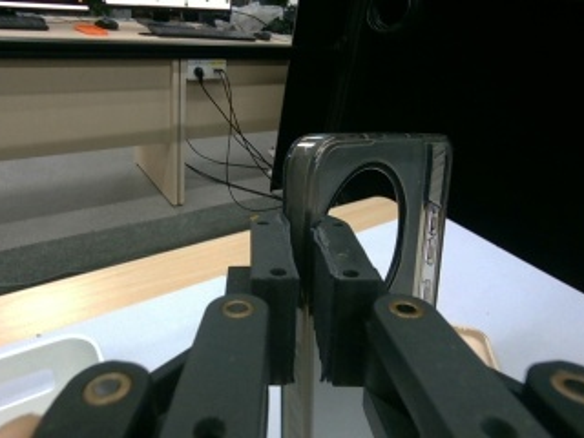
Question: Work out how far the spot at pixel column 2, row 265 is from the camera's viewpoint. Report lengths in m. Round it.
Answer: ~1.37 metres.

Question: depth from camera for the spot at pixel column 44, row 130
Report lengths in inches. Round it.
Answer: ~55 inches.

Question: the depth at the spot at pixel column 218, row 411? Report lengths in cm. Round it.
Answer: ~5 centimetres.

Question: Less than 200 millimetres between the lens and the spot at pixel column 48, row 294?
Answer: No.

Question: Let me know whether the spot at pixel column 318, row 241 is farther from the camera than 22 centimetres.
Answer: No.

